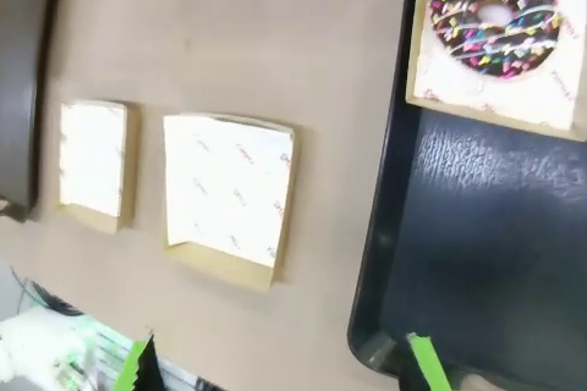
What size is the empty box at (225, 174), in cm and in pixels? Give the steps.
Real span: about 15.0 cm
Edge pixels: (215, 276), (232, 115)
Span in the image = sqrt((232 - 215)^2 + (276 - 115)^2) = 162 px
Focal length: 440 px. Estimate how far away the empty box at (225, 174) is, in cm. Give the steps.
Distance = focal length * real span / span in the image = 440 * 15.0 / 162 = 40.7 cm
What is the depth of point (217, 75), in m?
0.403
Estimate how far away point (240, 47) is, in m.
0.385
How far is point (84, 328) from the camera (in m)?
0.793
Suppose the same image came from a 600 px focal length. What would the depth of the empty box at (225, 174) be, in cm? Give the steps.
Distance = focal length * real span / span in the image = 600 * 15.0 / 162 = 55.6 cm
